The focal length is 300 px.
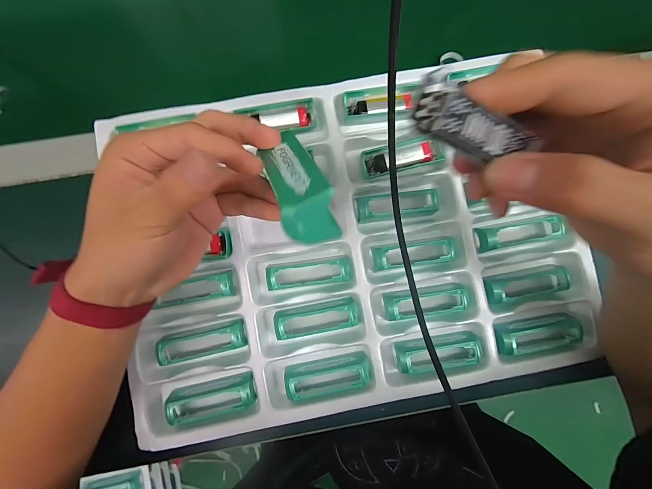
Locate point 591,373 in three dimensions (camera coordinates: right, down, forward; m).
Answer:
(0.256, 0.124, 0.294)

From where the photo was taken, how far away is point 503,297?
0.292m

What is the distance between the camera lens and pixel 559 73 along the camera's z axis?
10.5 cm

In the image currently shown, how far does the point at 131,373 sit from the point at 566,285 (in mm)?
422

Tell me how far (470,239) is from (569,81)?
0.212 m

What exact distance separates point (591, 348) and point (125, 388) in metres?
0.436

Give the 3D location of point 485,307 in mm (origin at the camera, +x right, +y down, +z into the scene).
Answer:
(156, 61, 297)

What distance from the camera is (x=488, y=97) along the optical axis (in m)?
0.113

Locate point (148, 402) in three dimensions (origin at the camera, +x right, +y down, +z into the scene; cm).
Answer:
(-16.7, 14.9, 28.8)

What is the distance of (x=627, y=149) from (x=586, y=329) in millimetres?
267

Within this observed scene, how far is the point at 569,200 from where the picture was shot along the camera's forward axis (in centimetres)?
10.4

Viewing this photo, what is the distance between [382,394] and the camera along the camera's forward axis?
0.949 ft

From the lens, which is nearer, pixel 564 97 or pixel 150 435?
pixel 564 97

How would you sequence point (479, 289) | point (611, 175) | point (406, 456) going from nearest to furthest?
point (611, 175) < point (406, 456) < point (479, 289)

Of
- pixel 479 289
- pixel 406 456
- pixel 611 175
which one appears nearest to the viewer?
pixel 611 175

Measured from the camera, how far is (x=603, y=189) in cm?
9.9

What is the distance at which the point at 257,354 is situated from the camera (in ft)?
0.947

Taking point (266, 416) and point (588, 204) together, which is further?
point (266, 416)

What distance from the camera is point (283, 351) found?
0.304 m

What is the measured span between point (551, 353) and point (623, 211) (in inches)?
9.99

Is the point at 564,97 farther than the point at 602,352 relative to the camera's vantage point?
No

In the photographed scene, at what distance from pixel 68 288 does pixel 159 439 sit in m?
0.187

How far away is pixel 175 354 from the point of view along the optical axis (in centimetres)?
30.7
